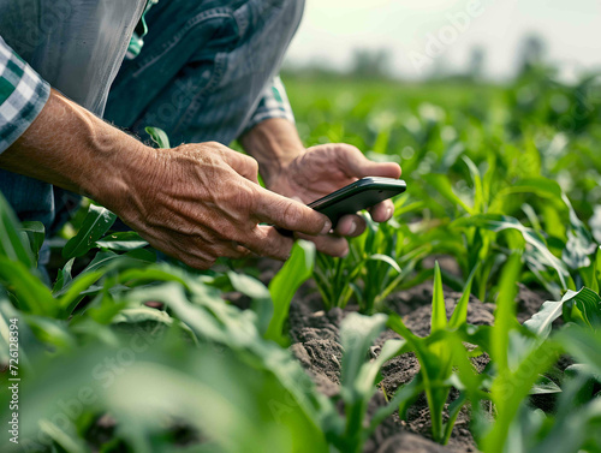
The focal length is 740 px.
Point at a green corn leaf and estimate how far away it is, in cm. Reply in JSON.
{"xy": [505, 313], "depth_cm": 53.9}
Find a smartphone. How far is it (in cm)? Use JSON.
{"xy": [356, 197], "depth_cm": 77.5}
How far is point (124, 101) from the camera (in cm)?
94.4
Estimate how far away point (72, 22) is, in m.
0.746
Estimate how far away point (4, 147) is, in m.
0.656
